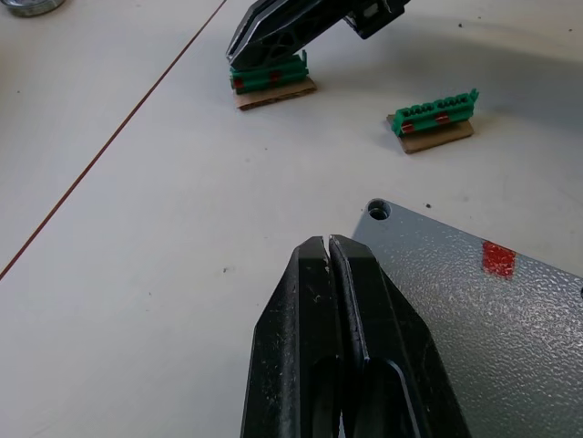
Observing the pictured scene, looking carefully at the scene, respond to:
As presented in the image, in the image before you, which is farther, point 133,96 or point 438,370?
point 133,96

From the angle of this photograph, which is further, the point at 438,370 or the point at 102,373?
the point at 102,373

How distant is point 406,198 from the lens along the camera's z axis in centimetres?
18.6

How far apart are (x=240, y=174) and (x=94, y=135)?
9.4cm

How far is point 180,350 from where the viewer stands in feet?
0.489

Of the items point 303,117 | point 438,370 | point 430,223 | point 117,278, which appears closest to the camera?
point 438,370

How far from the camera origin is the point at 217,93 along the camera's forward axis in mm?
225

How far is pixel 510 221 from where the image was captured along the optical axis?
0.177 m

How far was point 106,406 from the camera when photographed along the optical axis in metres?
0.139

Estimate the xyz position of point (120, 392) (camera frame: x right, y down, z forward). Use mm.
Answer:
(-68, 70, 141)

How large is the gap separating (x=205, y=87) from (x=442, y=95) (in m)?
0.149

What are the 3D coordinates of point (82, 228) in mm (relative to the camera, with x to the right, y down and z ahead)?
(-106, 6, 180)

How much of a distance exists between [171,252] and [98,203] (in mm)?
52

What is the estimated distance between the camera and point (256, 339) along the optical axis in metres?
0.064

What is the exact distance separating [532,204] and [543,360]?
110mm

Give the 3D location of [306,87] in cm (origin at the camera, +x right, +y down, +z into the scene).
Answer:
(0.9, -8.1, 22.2)

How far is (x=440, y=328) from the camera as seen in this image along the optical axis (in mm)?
103

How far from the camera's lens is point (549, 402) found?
9.1 centimetres

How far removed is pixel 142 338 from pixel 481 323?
130mm

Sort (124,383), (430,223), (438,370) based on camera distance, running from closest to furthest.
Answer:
1. (438,370)
2. (430,223)
3. (124,383)

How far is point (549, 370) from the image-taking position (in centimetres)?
9.6

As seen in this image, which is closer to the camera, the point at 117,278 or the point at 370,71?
the point at 117,278

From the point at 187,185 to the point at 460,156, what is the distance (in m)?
0.151
